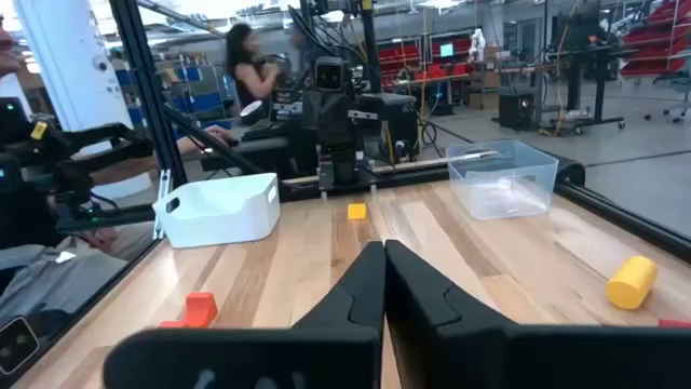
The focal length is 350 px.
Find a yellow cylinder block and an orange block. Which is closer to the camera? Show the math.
Yellow cylinder block: at (629, 285), depth ≈ 32.7 cm
Orange block: at (200, 303), depth ≈ 39.4 cm
Comparison: 32.7 < 39.4
Closer to the camera: yellow cylinder block
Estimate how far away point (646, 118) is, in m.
4.612
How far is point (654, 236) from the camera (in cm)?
43.0
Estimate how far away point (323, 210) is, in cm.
68.6
